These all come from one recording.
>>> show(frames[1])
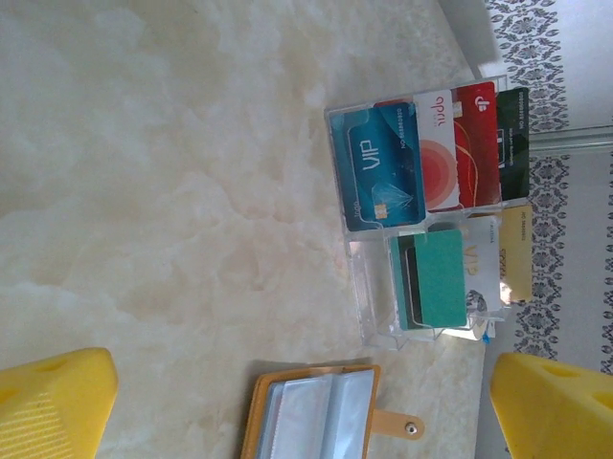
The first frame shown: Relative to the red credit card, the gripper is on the left.
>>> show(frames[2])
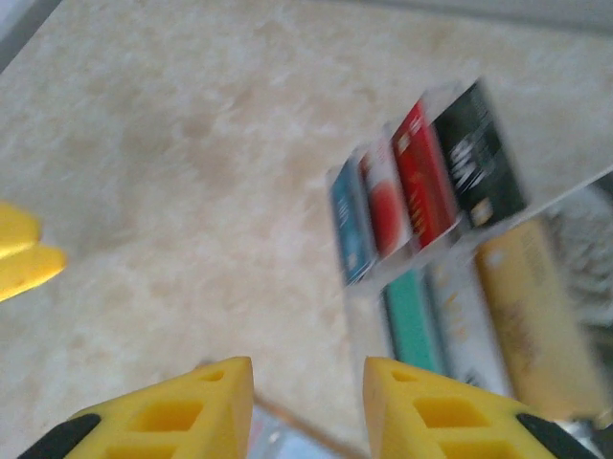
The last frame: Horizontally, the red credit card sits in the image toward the right.
